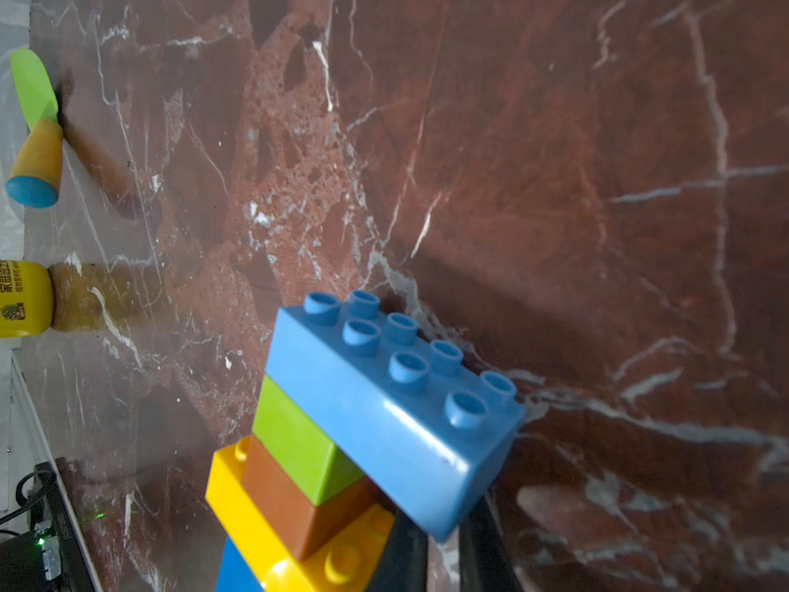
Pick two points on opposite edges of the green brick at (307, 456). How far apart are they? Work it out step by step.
Actual size ≈ 3.3 cm
Endpoints: (258, 406), (340, 490)
Apparent size = sqrt((340 - 258)^2 + (490 - 406)^2) = 117 px
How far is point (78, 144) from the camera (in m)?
0.285
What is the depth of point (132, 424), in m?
0.239
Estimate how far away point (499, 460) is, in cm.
7.8
